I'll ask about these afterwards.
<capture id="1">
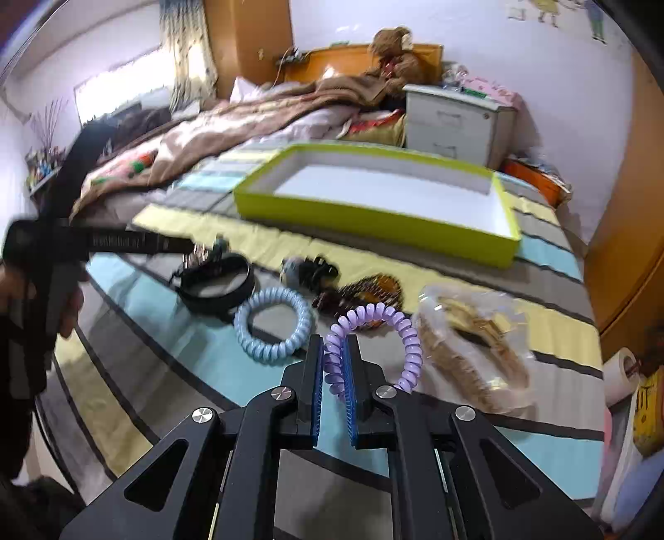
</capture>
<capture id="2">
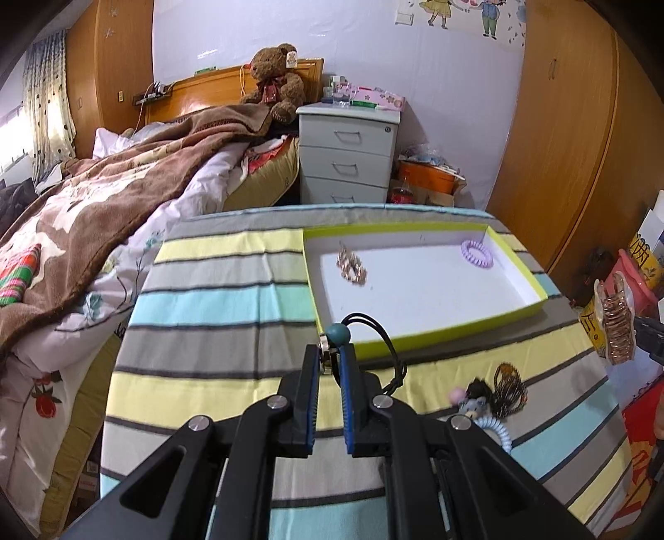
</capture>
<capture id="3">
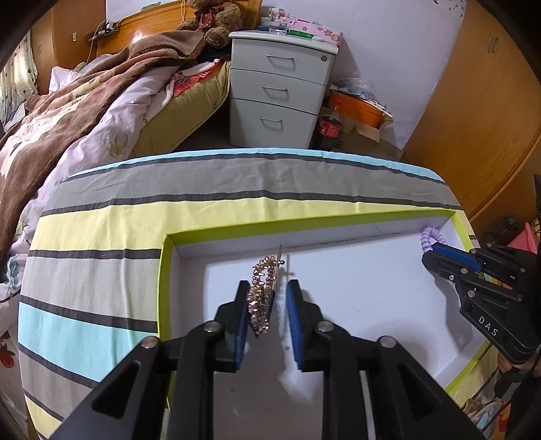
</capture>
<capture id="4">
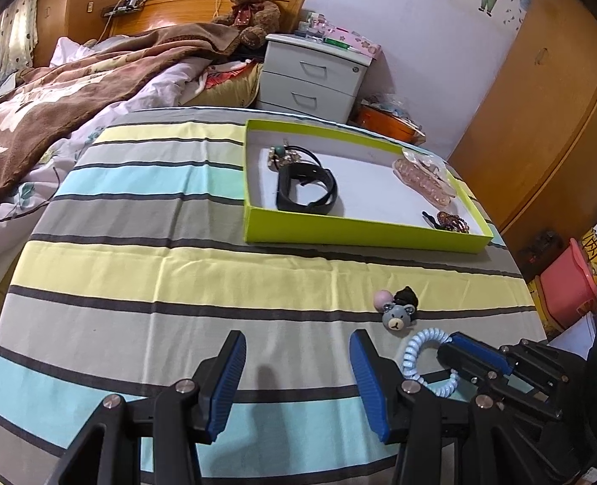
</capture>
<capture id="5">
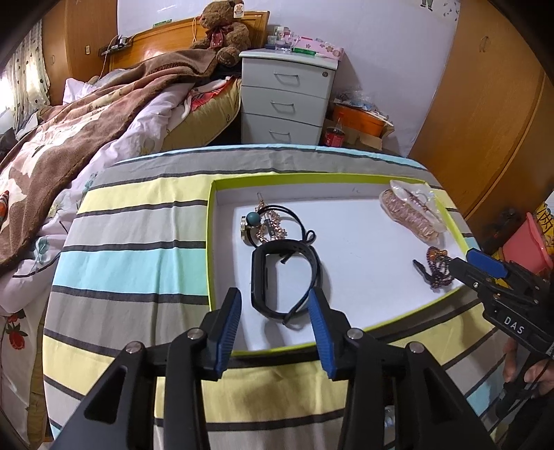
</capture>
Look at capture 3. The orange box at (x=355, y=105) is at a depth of eighty-one centimetres.
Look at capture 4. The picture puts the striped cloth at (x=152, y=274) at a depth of fifteen centimetres.
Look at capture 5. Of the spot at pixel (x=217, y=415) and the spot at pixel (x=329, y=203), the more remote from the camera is the spot at pixel (x=329, y=203).
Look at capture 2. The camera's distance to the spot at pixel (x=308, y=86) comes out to one hundred two centimetres.
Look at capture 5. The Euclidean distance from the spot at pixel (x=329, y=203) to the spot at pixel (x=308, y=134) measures seventy-nine centimetres.
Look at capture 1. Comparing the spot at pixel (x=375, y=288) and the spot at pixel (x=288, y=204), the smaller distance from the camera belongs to the spot at pixel (x=375, y=288).
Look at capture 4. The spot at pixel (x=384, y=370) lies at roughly eight centimetres from the camera.
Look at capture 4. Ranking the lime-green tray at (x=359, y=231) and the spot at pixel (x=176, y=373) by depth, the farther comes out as the lime-green tray at (x=359, y=231).
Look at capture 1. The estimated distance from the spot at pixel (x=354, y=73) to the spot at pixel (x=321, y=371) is one hundred eighty-eight centimetres.
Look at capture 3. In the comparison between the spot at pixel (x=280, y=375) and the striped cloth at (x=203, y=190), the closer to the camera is the spot at pixel (x=280, y=375).
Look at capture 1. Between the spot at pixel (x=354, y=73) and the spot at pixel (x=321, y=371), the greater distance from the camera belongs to the spot at pixel (x=354, y=73).
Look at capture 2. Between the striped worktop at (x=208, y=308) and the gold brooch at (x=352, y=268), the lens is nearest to the striped worktop.
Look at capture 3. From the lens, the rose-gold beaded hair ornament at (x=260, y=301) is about twelve centimetres away.
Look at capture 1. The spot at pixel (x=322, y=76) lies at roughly one hundred fifty centimetres from the camera.
